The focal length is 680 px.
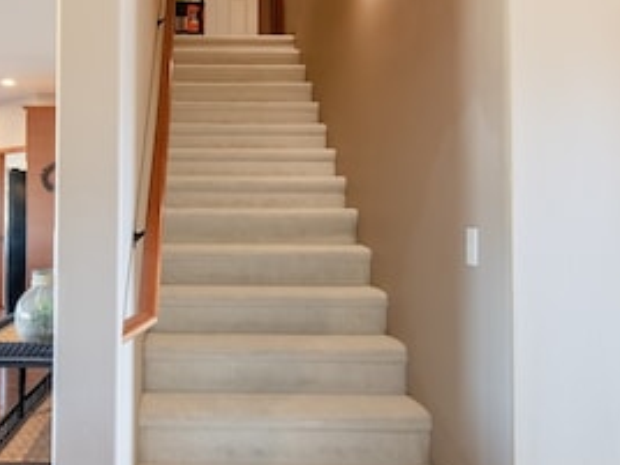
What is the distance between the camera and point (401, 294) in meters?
2.87

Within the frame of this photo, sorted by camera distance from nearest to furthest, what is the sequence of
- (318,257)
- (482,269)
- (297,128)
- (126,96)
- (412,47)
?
1. (126,96)
2. (482,269)
3. (412,47)
4. (318,257)
5. (297,128)

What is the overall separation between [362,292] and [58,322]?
175cm

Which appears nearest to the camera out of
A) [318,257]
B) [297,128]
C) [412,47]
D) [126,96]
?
[126,96]

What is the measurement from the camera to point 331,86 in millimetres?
4130

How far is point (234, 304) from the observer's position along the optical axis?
294 cm

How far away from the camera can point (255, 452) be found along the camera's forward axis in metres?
2.42

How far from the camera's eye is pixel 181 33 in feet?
19.5

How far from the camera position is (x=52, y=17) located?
190 inches

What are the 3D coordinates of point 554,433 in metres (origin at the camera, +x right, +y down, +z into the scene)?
(0.64, 0.55, 2.01)

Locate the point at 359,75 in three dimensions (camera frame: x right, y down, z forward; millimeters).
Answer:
(210, -767, 3444)

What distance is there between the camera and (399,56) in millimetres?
2839

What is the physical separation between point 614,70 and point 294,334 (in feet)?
5.10

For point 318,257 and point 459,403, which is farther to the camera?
point 318,257

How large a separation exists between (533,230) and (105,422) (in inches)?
49.7

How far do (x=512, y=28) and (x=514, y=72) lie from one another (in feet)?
0.39

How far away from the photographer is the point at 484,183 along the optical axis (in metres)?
2.13

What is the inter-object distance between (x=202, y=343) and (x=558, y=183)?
1.43 metres

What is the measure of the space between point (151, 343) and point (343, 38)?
2054 millimetres

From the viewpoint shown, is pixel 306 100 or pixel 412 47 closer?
pixel 412 47

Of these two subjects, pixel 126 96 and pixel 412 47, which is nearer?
pixel 126 96

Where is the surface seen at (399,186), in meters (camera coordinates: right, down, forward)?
(0.33, -0.18, 2.86)

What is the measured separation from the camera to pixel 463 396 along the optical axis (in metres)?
2.26
